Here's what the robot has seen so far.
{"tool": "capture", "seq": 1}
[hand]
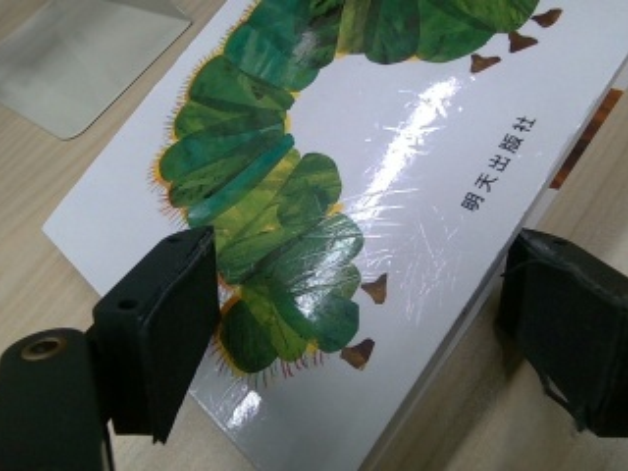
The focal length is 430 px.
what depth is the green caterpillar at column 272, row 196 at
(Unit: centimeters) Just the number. 10.0
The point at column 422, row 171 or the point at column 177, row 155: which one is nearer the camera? point at column 422, row 171
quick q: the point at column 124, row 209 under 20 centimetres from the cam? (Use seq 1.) yep
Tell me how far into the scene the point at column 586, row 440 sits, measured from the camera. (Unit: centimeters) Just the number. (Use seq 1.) 8.9
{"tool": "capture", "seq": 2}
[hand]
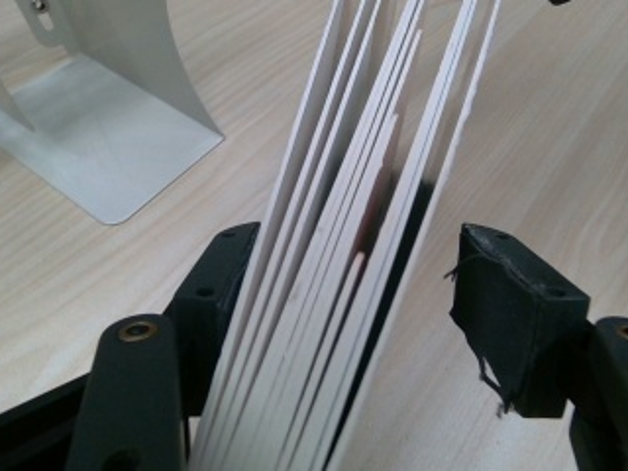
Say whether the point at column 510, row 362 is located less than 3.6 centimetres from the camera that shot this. nope
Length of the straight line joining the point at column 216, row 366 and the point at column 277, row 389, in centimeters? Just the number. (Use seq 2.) 1.2
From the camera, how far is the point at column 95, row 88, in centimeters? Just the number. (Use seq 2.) 28.1
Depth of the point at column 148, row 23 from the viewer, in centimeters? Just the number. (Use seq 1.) 22.6
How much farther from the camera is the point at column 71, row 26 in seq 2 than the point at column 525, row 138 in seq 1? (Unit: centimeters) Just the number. 19.9
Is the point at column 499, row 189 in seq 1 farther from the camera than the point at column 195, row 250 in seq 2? nope
